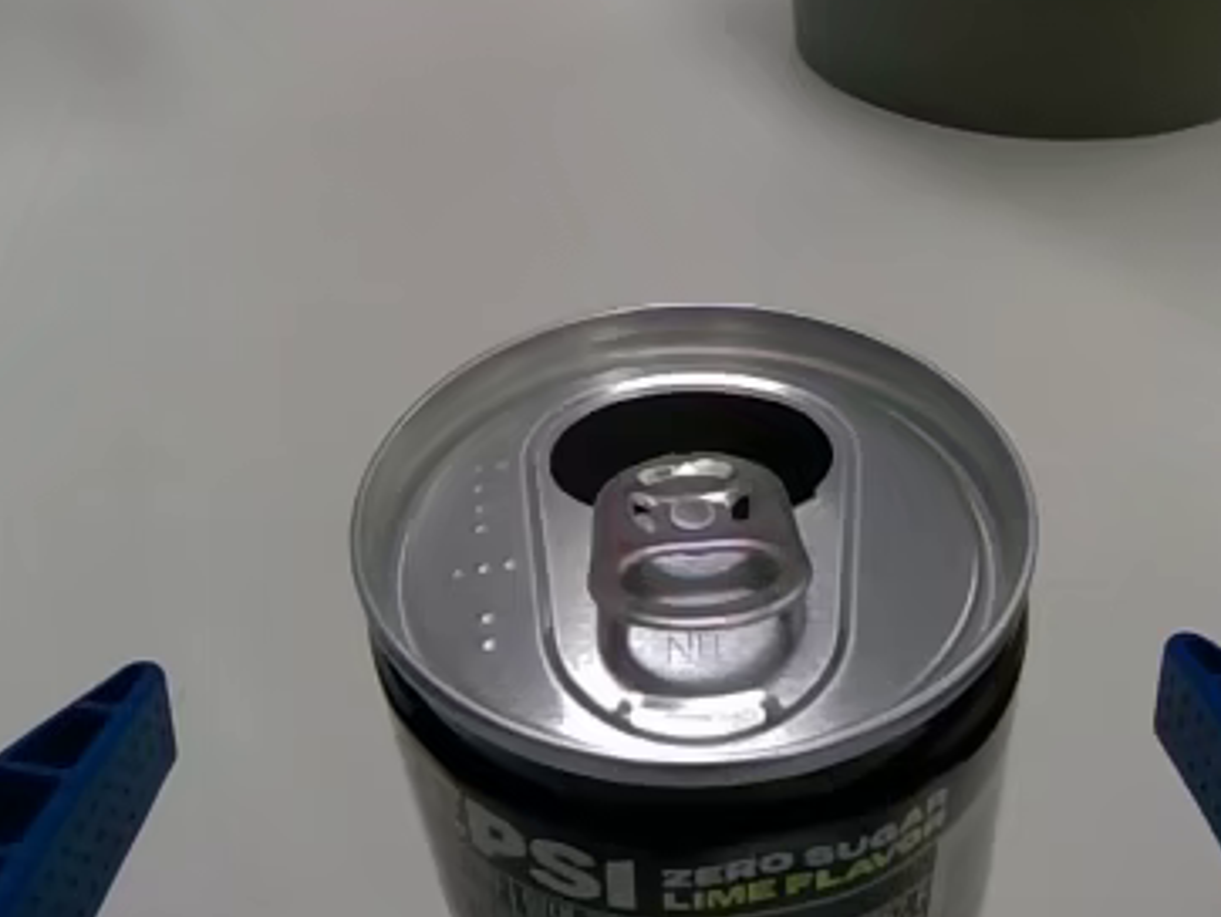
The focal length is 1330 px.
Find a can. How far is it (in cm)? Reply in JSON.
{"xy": [703, 719], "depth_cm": 8.7}
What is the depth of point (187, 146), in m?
0.386
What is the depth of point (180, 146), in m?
0.386
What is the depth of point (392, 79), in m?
0.428
